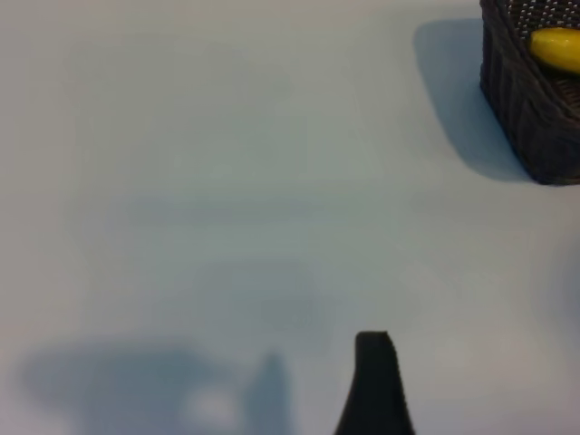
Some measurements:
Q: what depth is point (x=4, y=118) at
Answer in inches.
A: 14.0
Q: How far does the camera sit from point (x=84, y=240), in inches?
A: 12.0
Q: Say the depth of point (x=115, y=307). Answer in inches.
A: 11.1
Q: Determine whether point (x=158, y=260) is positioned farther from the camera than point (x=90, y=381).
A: yes
